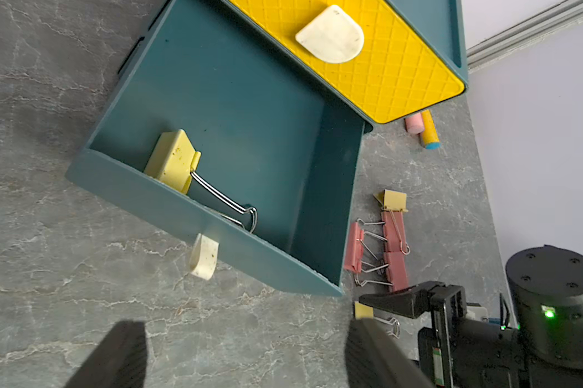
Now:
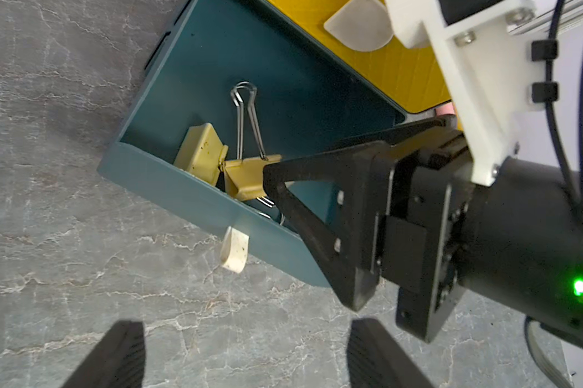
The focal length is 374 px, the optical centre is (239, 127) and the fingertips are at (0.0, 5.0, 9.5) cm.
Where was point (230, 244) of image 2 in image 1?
[199, 251]
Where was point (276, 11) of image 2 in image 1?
[250, 21]
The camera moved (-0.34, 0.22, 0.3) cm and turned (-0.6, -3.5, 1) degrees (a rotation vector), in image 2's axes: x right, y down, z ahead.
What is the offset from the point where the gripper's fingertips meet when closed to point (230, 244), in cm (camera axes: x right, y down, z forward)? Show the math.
In image 1: (199, 251)
Lens distortion: small
Without the rotation = (199, 251) rotated by (0.6, 3.5, -1) degrees = (224, 247)
Disparity in x = 224 - 230 = -6 px, too small to triangulate
Depth by eye ~ 22.4 cm
Right of the camera ~ -0.6 cm
Down from the camera ~ 6.6 cm
Offset = (right, down, depth) - fingertips = (-0.6, 6.6, 22.4) - (0.0, 5.0, 9.5) = (-0.6, 1.6, 12.9) cm
Between the fingers? no
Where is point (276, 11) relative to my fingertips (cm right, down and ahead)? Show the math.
In image 1: (250, 21)
Lens distortion: small
Without the rotation = (250, 21) rotated by (0.6, 3.5, -1) degrees = (271, 16)
Disparity in x = 271 - 276 = -5 px, too small to triangulate
Depth by eye ~ 24.4 cm
Right of the camera ~ 2.4 cm
Down from the camera ~ -7.1 cm
Offset = (right, down, depth) - fingertips = (2.4, -7.1, 24.4) - (0.0, 5.0, 9.5) = (2.4, -12.1, 14.9) cm
Between the fingers? no
